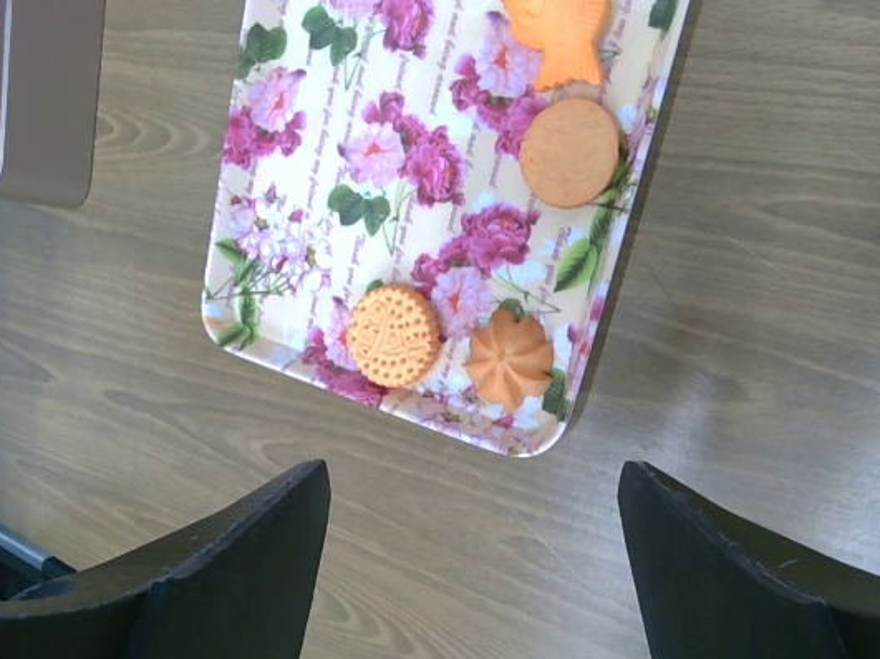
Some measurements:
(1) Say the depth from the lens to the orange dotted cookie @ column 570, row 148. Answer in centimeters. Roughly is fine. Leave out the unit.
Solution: 26
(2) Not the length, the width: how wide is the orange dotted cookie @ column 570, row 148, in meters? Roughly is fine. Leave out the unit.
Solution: 0.04
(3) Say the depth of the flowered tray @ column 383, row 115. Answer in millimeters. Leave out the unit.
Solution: 305
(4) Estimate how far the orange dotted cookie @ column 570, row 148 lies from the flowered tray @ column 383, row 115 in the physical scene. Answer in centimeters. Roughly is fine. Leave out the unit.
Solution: 10
